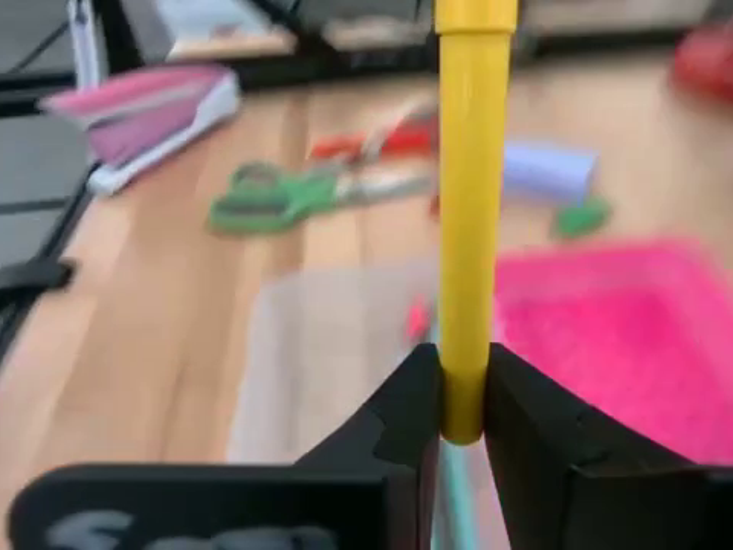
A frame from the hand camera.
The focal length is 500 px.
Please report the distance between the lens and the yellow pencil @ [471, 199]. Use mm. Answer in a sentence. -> Relative to the camera, the yellow pencil @ [471, 199] sits at a depth of 78 millimetres.
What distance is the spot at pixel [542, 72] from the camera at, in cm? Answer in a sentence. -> Looking through the camera, the spot at pixel [542, 72] is about 53.0 centimetres away.
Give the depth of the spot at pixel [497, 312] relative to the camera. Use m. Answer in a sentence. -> The camera sees the spot at pixel [497, 312] at a depth of 0.293 metres.
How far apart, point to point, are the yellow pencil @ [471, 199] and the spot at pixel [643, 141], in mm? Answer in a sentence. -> The real-world distance between the yellow pencil @ [471, 199] and the spot at pixel [643, 141] is approximately 428 millimetres.
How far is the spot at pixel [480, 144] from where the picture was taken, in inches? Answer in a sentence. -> The spot at pixel [480, 144] lies at roughly 2.9 inches from the camera.
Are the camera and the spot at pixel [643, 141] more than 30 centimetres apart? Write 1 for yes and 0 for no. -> 1
